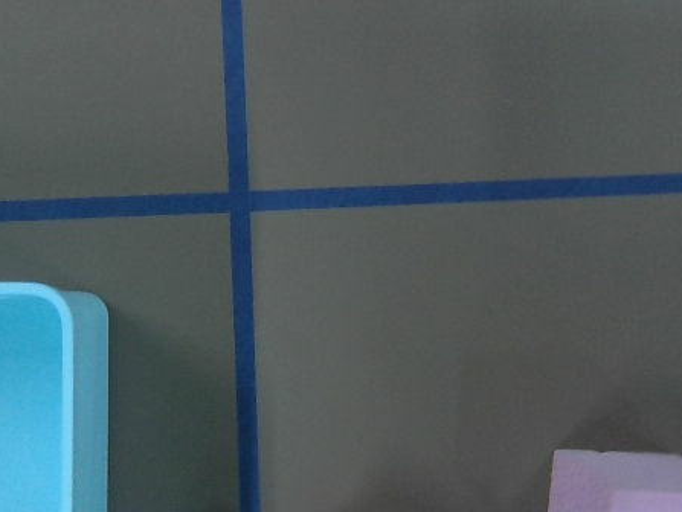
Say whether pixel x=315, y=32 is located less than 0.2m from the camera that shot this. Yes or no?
no
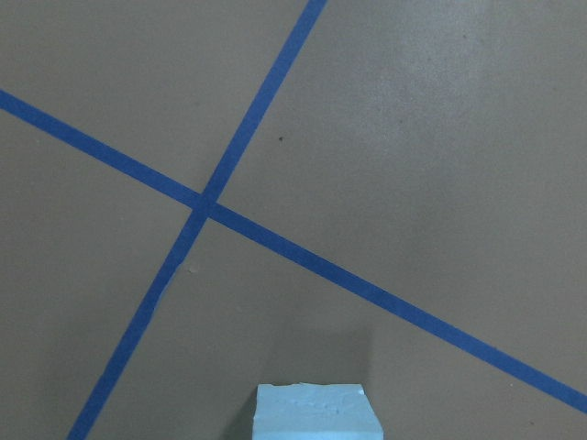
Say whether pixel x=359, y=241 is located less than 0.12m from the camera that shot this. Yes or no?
no
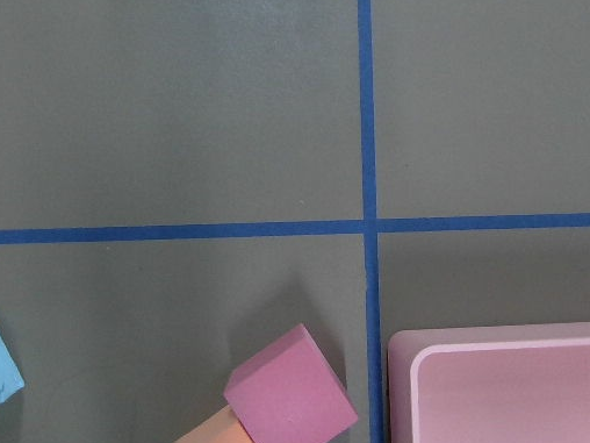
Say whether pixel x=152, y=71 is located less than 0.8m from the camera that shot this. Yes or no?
yes
